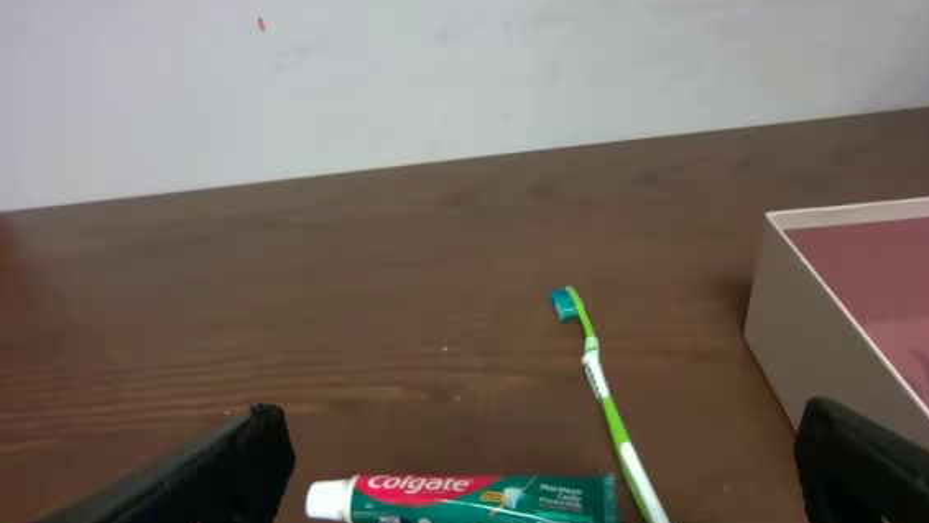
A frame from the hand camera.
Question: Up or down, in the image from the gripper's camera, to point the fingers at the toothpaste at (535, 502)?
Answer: down

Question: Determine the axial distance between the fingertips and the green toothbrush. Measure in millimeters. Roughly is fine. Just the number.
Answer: 247

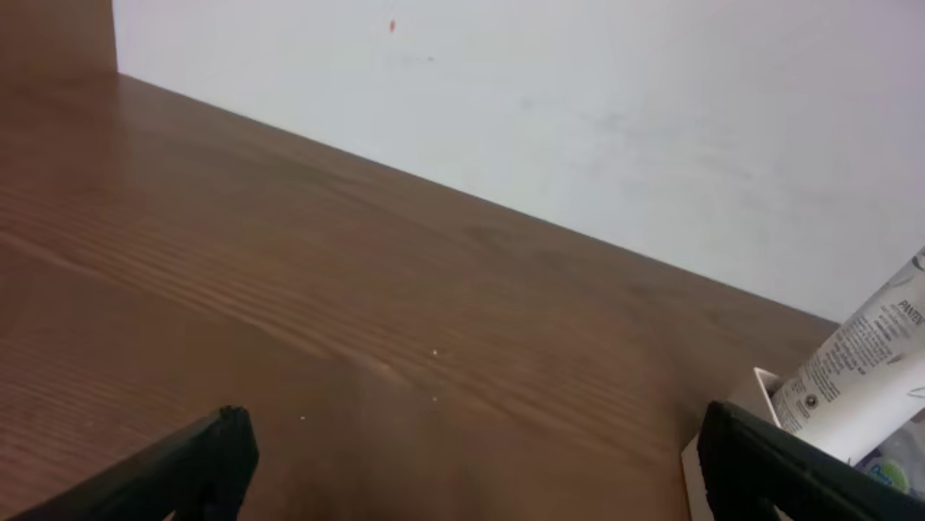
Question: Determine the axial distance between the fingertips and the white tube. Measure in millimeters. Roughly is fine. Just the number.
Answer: 108

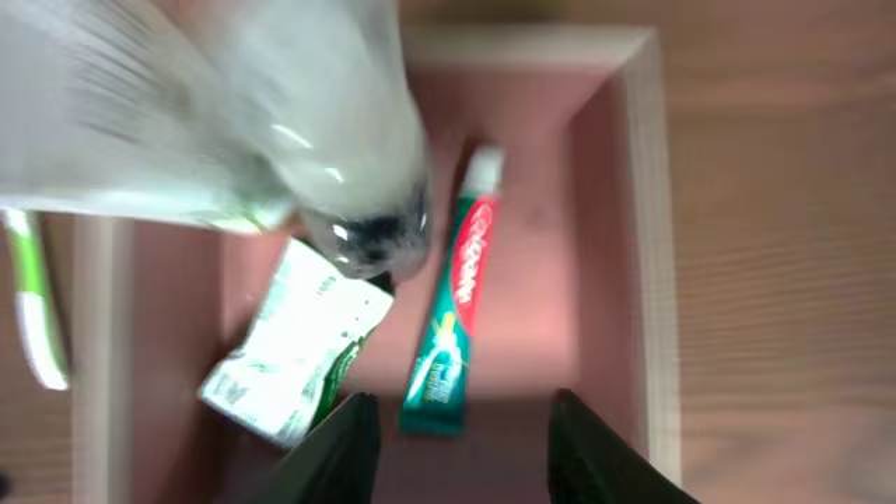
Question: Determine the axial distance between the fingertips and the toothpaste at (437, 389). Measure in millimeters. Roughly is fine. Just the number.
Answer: 104

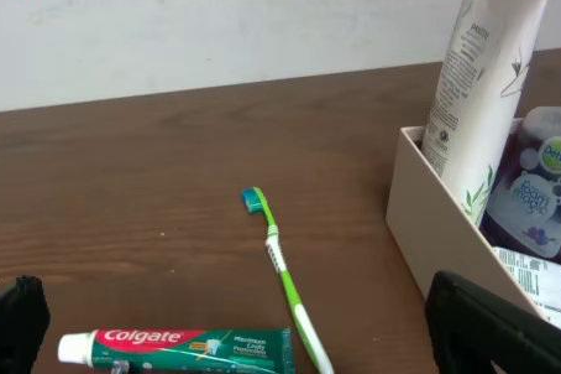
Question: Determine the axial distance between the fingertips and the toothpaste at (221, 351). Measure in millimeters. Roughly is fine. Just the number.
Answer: 94

